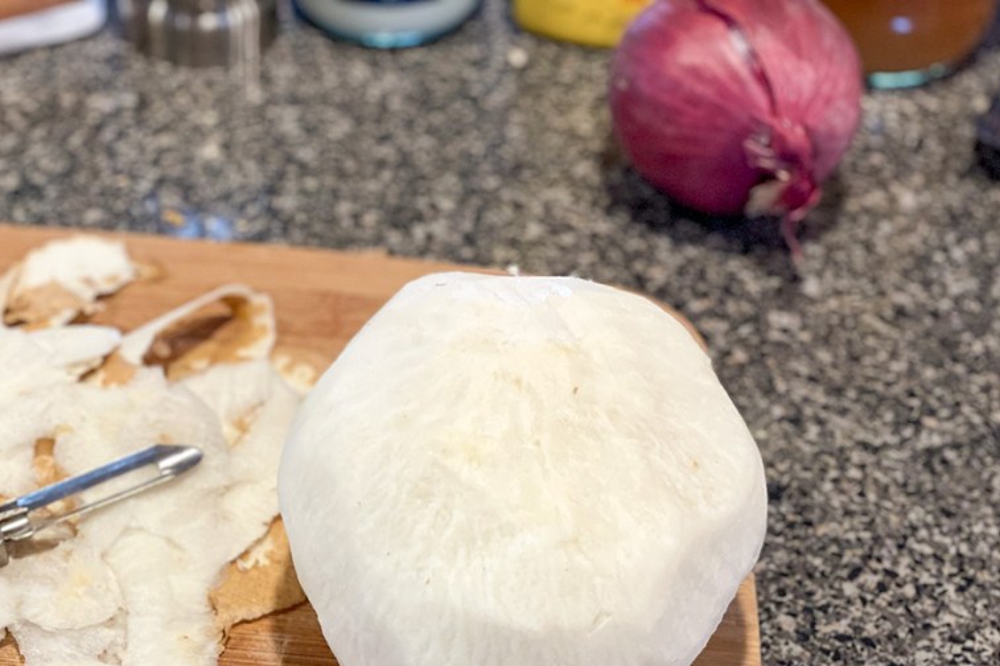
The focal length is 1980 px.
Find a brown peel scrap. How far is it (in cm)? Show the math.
Pixel: (206, 333)
Edges: (115, 353), (274, 316)
Size in the image = √((274 − 115)² + (353 − 316)²) = 163 px
Real size ≈ 4.8 cm
Depth = focal length × real size / size in the image = 1980 × 4.8 / 163 = 58.3 cm
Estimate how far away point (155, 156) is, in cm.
69.2
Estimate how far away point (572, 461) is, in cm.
44.8
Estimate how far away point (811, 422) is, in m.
0.59
